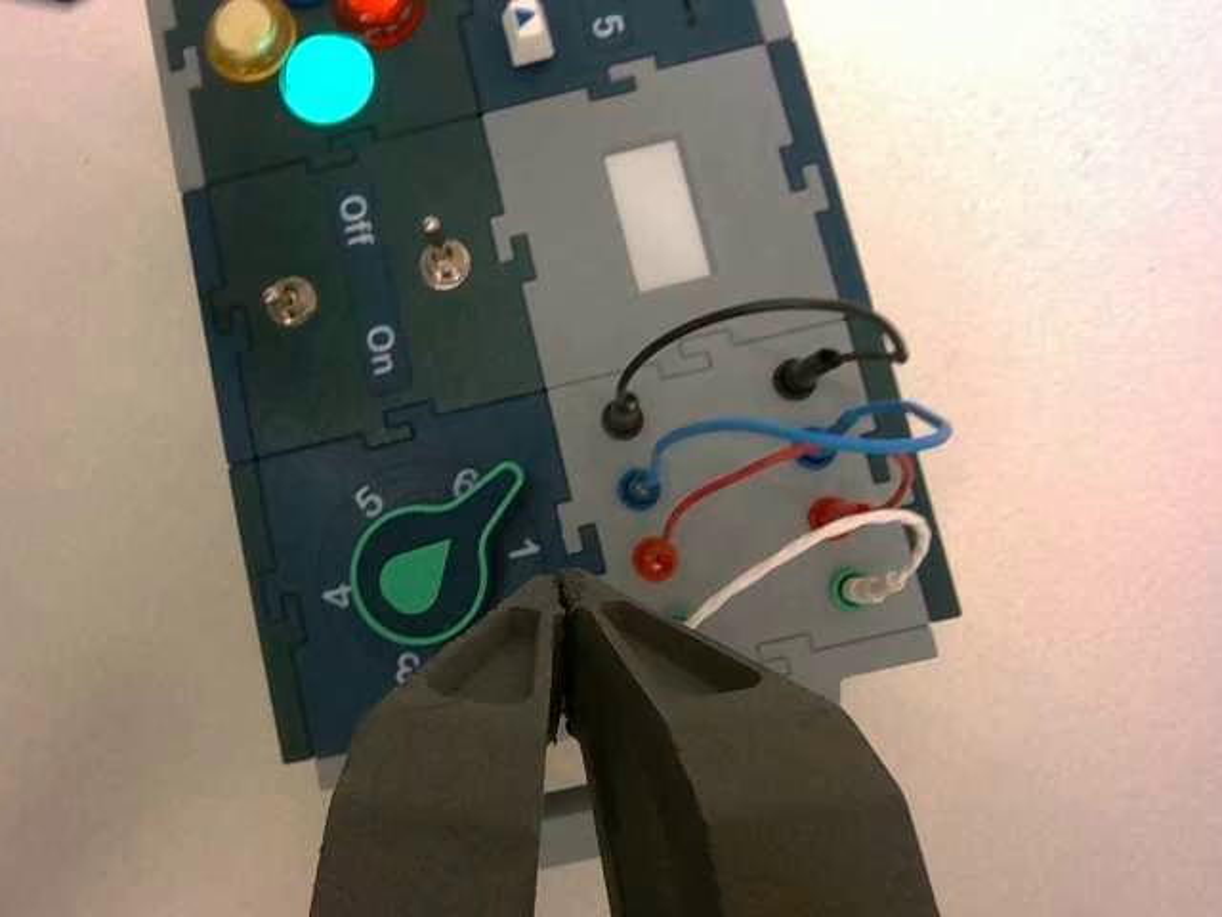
1. I'd like the real length of the small display located at [657, 214], please. Give it in cm. Tell me briefly.
I'd guess 5 centimetres.
2. Please report the distance between the lens and the small display located at [657, 214]. Give it in cm. Tell me briefly.
That's 27 centimetres.
3. Does the small display located at [657, 214] measure less than 5 centimetres from side to side? Yes or no?
Yes.
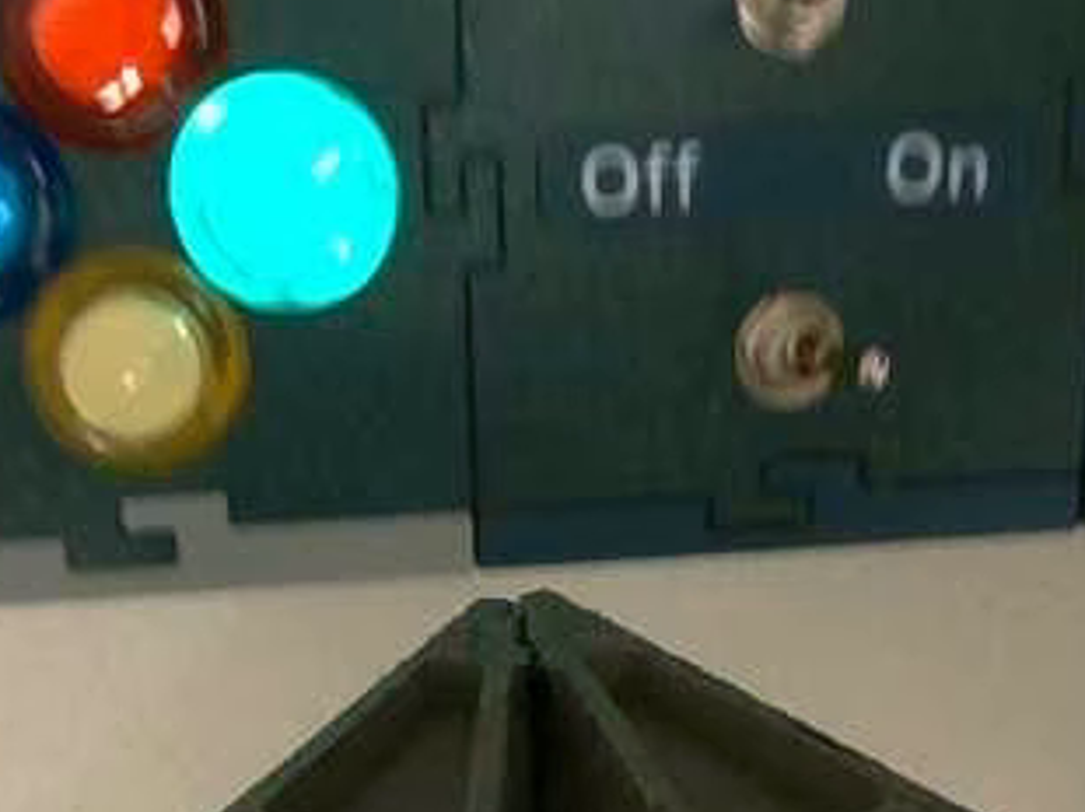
4. Please report the distance between the lens and the green button located at [288, 190]. Give it in cm. Tell me briefly.
That's 22 centimetres.
5. Does the green button located at [288, 190] measure less than 6 centimetres from side to side? Yes or no?
Yes.
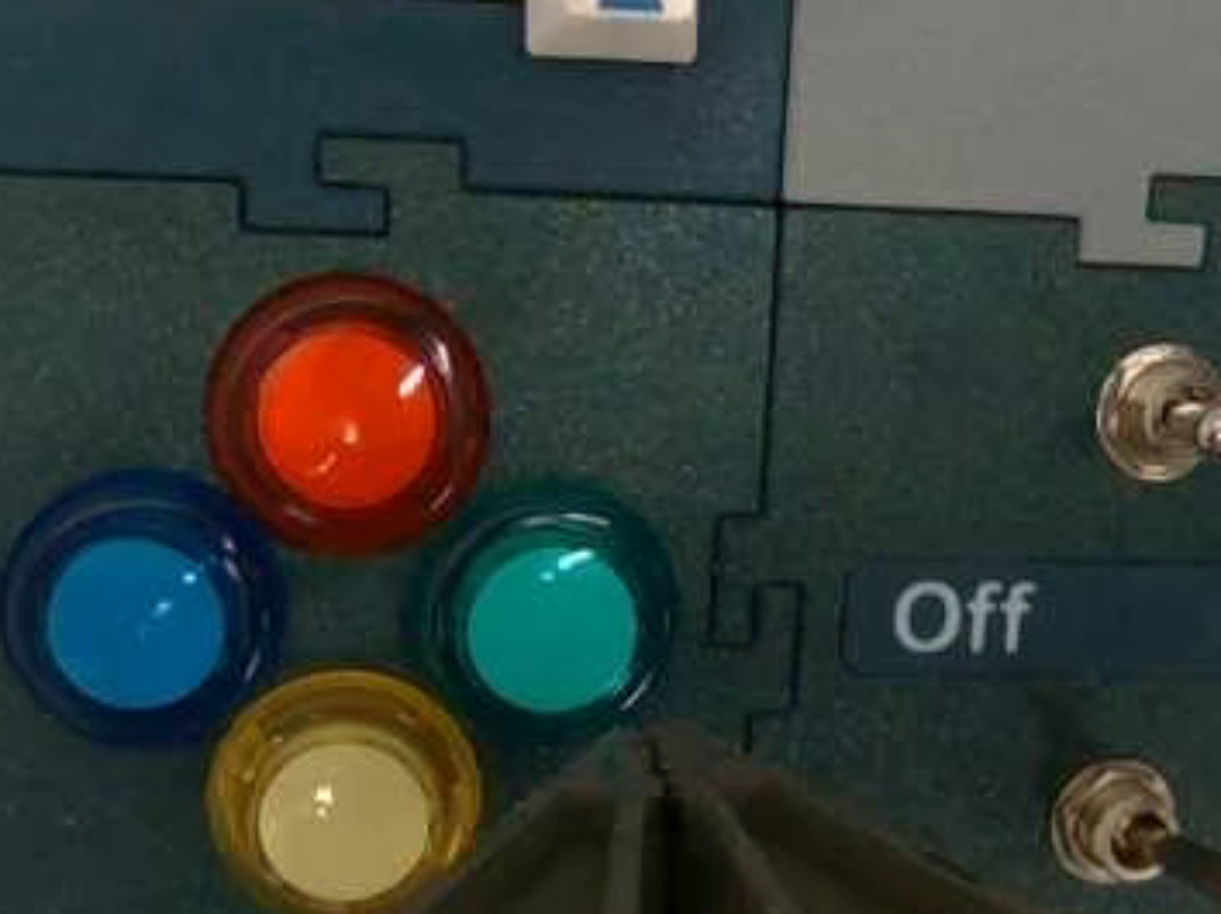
6. Please report the distance between the lens and the green button located at [546, 629]. Give it in cm. Tell me briefly.
That's 17 centimetres.
